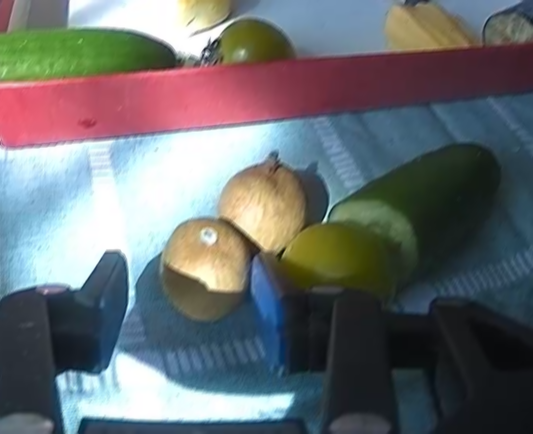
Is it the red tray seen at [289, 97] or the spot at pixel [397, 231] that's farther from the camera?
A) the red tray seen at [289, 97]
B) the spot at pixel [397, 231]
A
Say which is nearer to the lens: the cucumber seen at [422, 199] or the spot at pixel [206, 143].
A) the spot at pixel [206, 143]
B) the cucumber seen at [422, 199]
B
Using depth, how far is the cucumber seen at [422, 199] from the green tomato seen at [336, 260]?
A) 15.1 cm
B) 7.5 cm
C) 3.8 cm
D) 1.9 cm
C
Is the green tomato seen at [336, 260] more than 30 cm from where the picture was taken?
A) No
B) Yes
A
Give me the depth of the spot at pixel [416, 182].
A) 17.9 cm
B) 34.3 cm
A
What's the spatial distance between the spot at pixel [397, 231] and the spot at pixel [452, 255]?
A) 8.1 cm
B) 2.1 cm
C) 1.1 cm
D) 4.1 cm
D
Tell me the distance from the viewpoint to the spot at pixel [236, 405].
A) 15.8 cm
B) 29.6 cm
A
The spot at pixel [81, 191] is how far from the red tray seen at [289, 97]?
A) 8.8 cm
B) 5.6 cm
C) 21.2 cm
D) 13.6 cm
A
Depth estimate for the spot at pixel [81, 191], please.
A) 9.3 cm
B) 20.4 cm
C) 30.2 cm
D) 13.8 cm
B
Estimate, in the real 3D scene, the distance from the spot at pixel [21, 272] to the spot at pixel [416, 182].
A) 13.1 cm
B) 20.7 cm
A
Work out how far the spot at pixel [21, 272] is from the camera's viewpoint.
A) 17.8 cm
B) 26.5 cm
A
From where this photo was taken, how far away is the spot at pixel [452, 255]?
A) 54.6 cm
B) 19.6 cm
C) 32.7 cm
B
